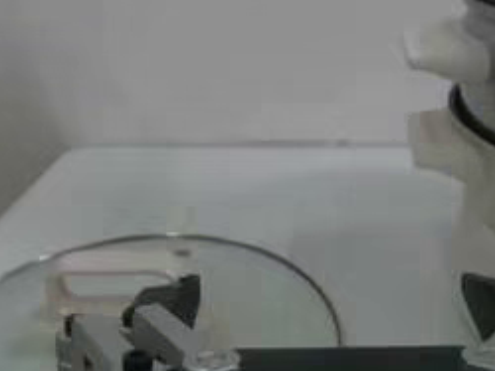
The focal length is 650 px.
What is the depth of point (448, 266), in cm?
51.8
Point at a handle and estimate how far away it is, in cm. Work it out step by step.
Location: (444, 52)
Edges: (404, 51), (488, 51)
Size in pixels = 488 - 404 = 84 px
Real size: about 4.6 cm
Distance from the camera = focal length * real size / size in pixels = 650 * 4.6 / 84 = 35.6 cm
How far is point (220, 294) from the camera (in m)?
0.483
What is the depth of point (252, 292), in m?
0.484
